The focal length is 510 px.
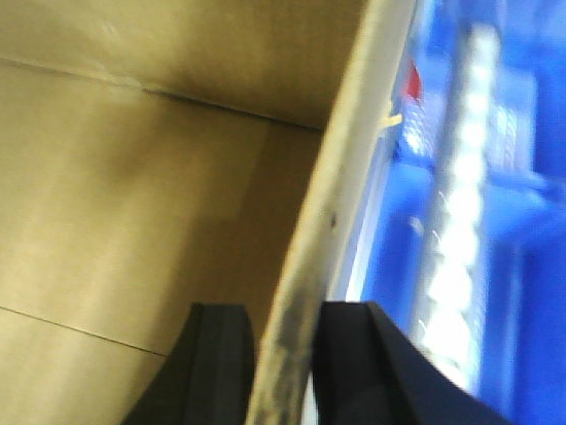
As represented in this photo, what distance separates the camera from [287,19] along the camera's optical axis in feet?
0.748

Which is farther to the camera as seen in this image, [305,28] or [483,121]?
[483,121]

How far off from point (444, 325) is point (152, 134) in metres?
0.251

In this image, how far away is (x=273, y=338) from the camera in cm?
9.0

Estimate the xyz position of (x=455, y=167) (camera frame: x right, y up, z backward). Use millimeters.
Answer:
(156, 41, -463)

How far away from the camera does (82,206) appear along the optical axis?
11.89 inches

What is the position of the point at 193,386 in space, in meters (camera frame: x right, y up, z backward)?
(-0.015, -0.029, -0.084)

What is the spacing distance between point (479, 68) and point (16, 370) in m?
0.476

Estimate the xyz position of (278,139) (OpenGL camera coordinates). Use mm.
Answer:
(-3, 46, -316)

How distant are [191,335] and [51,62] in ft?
0.952

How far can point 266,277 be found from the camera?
29.5 centimetres

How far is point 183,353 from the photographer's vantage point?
95 mm

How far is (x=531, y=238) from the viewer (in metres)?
0.685

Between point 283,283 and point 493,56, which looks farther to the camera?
point 493,56

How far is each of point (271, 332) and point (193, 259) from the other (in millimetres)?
206

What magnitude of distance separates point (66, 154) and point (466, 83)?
378 mm

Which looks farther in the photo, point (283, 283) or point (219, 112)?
point (219, 112)

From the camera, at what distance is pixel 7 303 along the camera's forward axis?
0.291 m

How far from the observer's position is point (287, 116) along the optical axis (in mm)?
312

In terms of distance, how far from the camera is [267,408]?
0.086 metres

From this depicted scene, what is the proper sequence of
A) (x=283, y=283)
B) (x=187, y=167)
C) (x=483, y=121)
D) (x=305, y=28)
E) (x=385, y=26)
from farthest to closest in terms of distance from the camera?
1. (x=483, y=121)
2. (x=187, y=167)
3. (x=305, y=28)
4. (x=385, y=26)
5. (x=283, y=283)

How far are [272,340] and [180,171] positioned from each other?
234 millimetres

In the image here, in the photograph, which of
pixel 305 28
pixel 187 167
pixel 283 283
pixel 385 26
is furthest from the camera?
pixel 187 167
